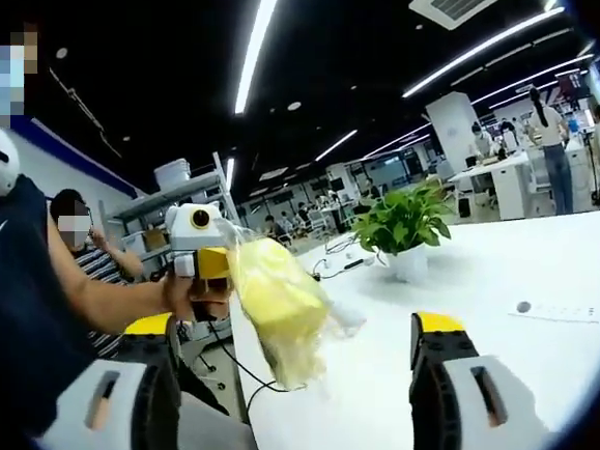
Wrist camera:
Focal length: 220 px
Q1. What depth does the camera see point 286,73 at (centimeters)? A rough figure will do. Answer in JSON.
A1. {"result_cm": 232}

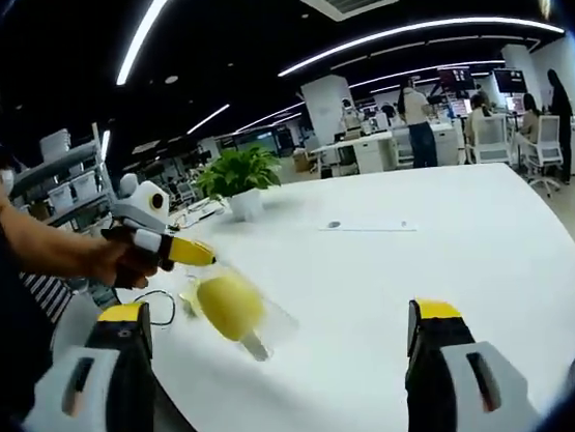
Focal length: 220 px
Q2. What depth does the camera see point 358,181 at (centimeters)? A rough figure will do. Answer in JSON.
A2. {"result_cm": 101}

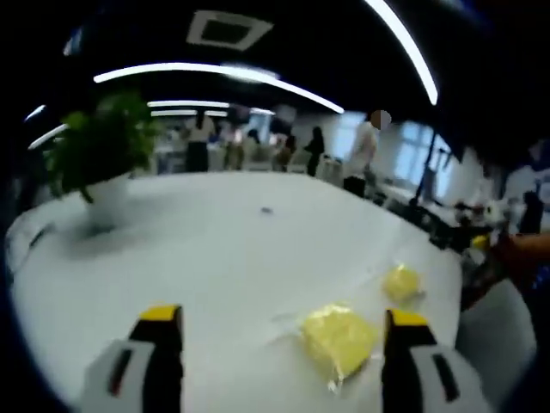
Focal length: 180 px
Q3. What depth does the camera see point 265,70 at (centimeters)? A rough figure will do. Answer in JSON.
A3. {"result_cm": 296}

